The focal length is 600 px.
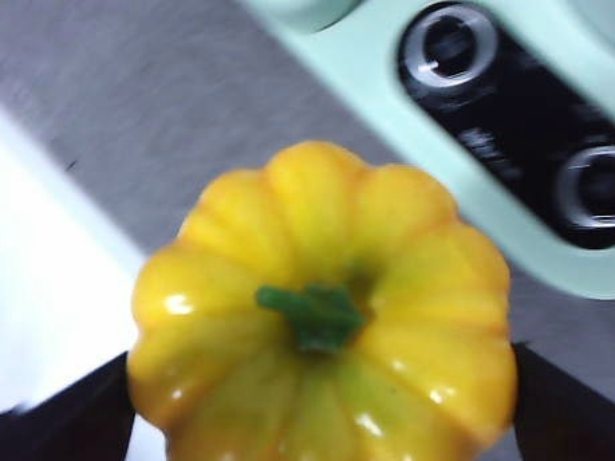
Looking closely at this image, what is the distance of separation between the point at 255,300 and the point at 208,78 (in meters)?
0.27

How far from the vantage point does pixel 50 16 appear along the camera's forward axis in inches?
14.94

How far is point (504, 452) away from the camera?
0.32 meters

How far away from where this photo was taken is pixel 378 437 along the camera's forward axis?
0.339ft

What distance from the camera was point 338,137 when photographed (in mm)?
338

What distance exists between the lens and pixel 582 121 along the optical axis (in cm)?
25.5

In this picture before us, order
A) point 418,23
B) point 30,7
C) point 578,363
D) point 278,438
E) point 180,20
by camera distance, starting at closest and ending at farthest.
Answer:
1. point 278,438
2. point 418,23
3. point 578,363
4. point 180,20
5. point 30,7

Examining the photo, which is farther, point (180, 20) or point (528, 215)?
point (180, 20)

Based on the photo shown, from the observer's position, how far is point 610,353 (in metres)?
0.31

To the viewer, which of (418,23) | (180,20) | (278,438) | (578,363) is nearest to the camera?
(278,438)

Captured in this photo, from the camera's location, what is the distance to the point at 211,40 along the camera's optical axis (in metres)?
0.35

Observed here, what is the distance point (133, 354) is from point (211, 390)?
0.058ft

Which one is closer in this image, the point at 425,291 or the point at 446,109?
the point at 425,291

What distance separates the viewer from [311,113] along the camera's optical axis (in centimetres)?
34.2

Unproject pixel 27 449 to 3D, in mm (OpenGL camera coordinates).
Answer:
(-38, -30, -84)

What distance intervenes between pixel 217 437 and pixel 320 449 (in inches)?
0.70

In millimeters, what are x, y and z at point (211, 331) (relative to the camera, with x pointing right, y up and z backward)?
(-18, -19, -113)

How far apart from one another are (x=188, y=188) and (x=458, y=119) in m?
0.17

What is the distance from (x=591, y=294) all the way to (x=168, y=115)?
24.9cm

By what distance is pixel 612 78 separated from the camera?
25.4cm

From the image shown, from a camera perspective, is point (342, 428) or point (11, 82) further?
point (11, 82)

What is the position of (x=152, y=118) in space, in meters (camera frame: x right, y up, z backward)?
(-0.093, 0.067, -0.365)
